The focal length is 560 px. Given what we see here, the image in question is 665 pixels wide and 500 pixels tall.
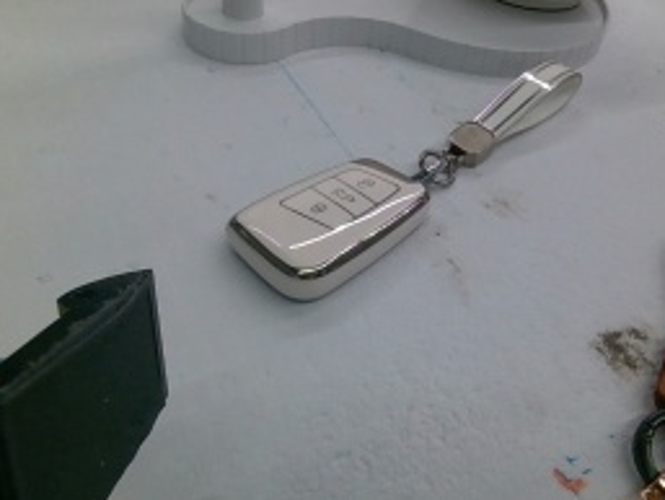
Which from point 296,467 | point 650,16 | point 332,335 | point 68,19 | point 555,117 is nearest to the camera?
point 296,467

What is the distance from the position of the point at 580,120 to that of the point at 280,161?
152 mm

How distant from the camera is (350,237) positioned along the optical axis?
181 mm

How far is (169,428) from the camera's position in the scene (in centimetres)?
15.0

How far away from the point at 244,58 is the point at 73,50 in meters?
0.079

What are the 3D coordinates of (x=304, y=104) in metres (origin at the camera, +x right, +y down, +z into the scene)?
(-0.012, -0.065, 0.257)

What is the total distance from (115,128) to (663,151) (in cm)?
24.7

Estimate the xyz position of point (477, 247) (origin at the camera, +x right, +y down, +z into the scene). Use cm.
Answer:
(5.4, -0.1, 20.5)

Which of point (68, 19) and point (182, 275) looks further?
point (68, 19)

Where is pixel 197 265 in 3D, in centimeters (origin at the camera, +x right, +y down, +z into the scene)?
(-4.4, 0.5, 18.9)

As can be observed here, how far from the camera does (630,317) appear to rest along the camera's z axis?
187 mm

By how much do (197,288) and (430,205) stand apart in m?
0.093

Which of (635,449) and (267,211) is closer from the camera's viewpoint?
(635,449)

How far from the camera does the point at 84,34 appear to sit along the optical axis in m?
0.282

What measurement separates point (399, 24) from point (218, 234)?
161mm

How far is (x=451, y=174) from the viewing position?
22.8 centimetres

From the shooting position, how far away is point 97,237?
0.193 meters

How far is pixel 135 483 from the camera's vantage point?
0.140 metres

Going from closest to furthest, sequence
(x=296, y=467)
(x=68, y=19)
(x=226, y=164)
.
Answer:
(x=296, y=467), (x=226, y=164), (x=68, y=19)

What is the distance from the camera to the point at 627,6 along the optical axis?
0.373 m

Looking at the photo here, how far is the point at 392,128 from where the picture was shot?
0.250 meters

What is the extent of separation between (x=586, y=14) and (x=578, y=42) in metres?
0.039

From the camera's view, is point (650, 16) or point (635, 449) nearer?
point (635, 449)
